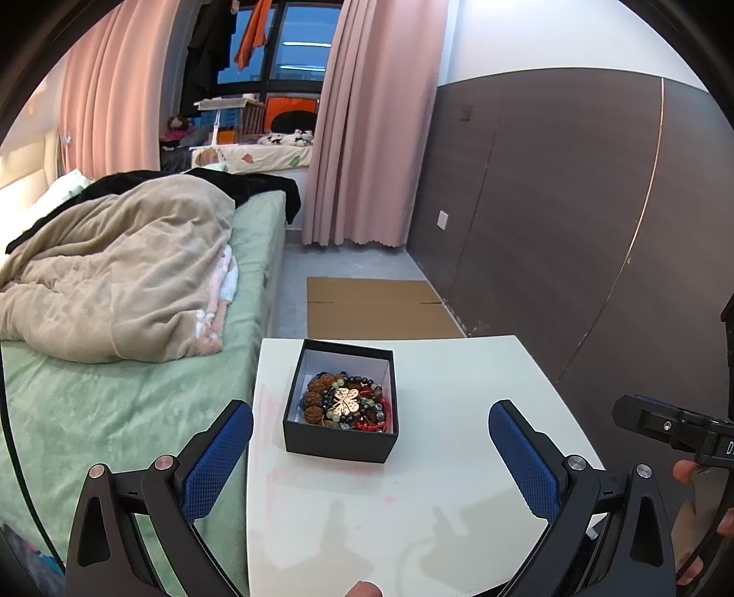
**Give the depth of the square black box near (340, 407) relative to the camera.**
Around 290 mm

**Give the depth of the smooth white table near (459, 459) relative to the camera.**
Around 278 mm

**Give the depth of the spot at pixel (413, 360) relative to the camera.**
Around 405 mm

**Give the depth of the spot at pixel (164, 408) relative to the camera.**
Around 262 mm

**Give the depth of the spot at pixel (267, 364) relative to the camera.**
Around 353 mm

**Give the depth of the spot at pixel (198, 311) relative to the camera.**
Around 359 mm

